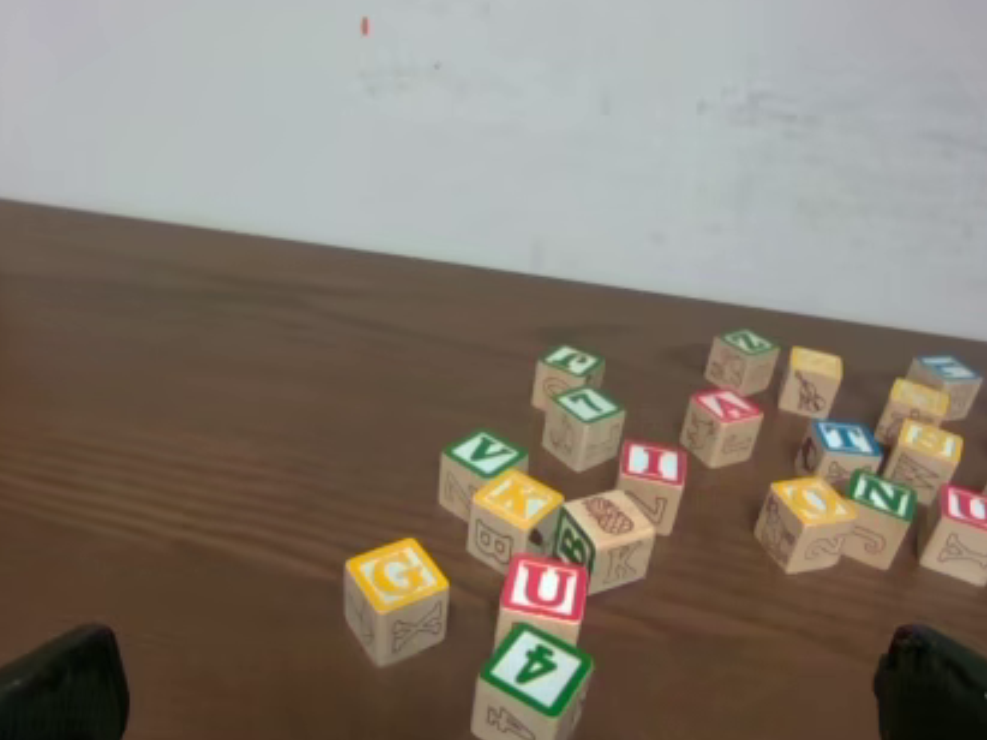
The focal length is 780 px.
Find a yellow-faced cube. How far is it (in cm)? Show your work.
Pixel: (812, 378)
Endpoints: (804, 413), (819, 352)
Span in the image = √((819 − 804)² + (413 − 352)²) = 63 px
True span ≈ 3.8 cm
Distance = focal length × true span / span in the image = 780 × 3.8 / 63 = 47.0 cm
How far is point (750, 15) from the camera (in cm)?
51.2
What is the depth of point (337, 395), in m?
0.446
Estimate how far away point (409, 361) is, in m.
0.486
